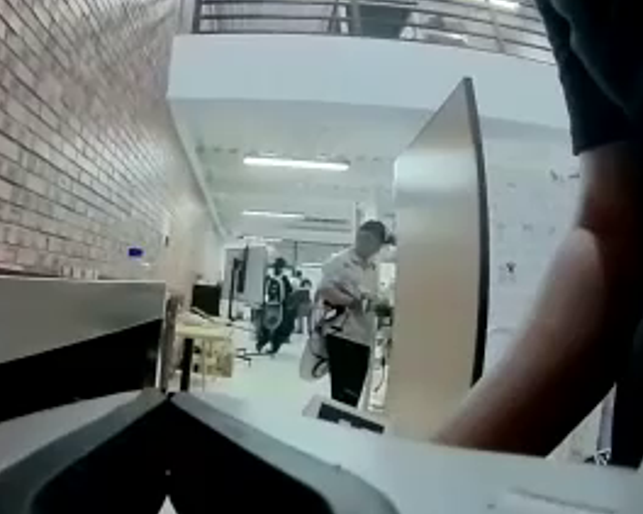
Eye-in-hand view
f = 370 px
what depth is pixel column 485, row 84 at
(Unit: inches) 120.3 inches
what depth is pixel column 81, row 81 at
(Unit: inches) 43.9 inches
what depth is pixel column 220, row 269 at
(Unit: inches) 216.2 inches
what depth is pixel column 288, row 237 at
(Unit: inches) 215.7 inches
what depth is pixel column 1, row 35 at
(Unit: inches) 23.7 inches
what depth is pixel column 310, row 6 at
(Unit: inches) 121.0 inches
